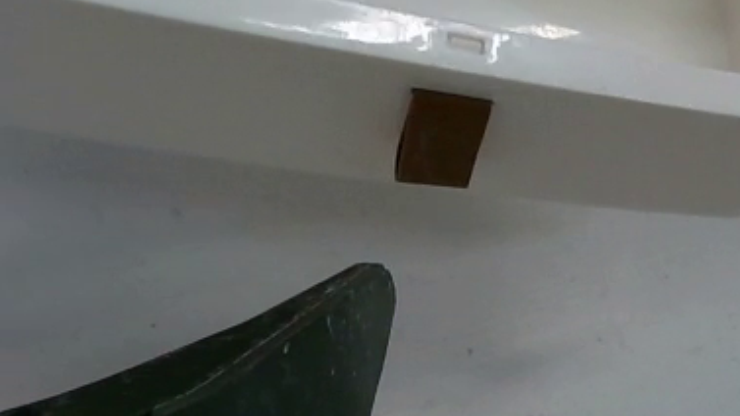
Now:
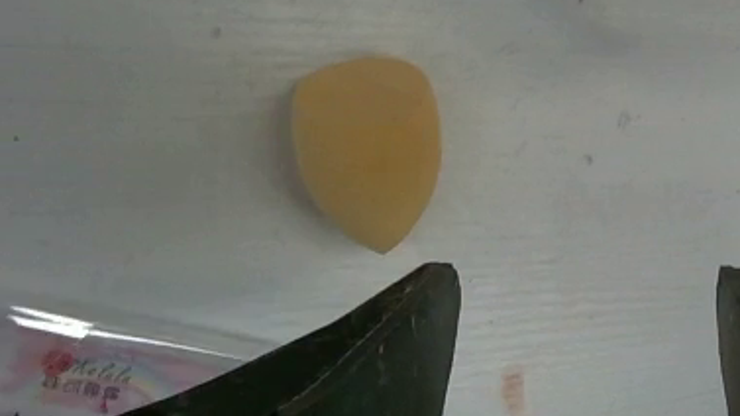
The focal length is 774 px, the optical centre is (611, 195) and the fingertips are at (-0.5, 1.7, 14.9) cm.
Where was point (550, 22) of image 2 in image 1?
[452, 375]
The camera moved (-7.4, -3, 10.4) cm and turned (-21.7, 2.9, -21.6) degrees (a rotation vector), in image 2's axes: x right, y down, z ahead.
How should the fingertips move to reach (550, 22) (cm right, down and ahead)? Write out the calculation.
Match in image 1: (452, 375)
Lens distortion: small
Without the rotation = (452, 375) rotated by (21.7, -2.9, 21.6) degrees = (411, 5)
Disparity in x = 411 − 550 = -139 px
Pixels from centre = 411 − 611 = -200 px
Depth = (focal length × move right − pixels from centre × move ahead) / disparity = (774 × (-7.4) − (-200) × 10.4) / (-139) = (-5727.6 − (-2080)) / (-139) = -3647.6 / (-139) = 26.2 cm
Right of the camera = (x − centre x) × depth / focal length = (550 − 611) × 26.2 / 774 = -2.1 cm
Down from the camera = (y − centre y) × depth / focal length = (22 − 195) × 26.2 / 774 = -5.9 cm
From the fingertips = (right, down, depth) − fingertips = (-2.1, -5.9, 26.2) − (-0.5, 1.7, 14.9) = (-1.6, -7.6, 11.3) cm
Is that point where the fingertips would close? no
